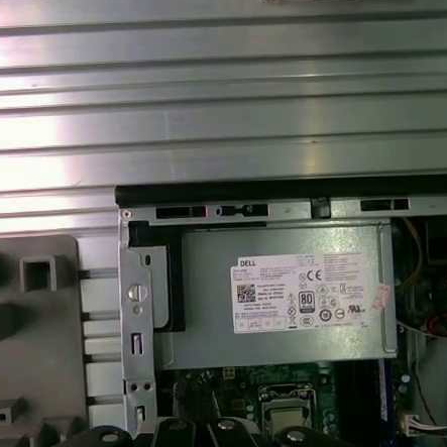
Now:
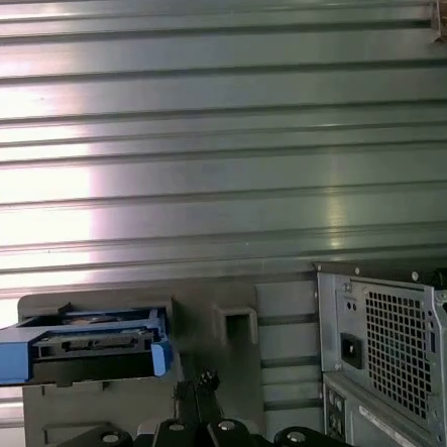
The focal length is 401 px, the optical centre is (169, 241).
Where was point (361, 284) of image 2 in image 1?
hidden
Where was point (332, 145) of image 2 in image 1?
[157, 101]
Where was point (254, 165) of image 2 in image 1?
[78, 121]
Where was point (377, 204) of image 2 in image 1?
[202, 159]
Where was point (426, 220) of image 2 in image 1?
[252, 175]
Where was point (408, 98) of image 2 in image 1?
[235, 55]
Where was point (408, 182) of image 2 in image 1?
[234, 137]
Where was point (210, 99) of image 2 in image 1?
[35, 56]
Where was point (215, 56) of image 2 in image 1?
[41, 14]
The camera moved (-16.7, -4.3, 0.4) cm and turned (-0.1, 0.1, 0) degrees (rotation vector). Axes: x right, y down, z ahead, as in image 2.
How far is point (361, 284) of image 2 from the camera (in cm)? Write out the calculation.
Same point in image 1: hidden, so can't triangulate
Depth: about 31.2 cm
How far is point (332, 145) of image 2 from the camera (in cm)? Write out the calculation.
Same point in image 1: (157, 101)
Lens distortion: small
Without the rotation = (157, 101) rotated by (0.1, -0.1, 0) degrees = (156, 100)
Disparity in x = 156 - 332 = -176 px
Pixels from centre = 156 - 169 = -13 px
Depth = (focal length * move right - pixels from centre * move ahead) / disparity = (401 * (-16.7) - (-13) * 0.4) / (-176) = (-6696.7 - (-5.2)) / (-176) = -6691.5 / (-176) = 38.0 cm
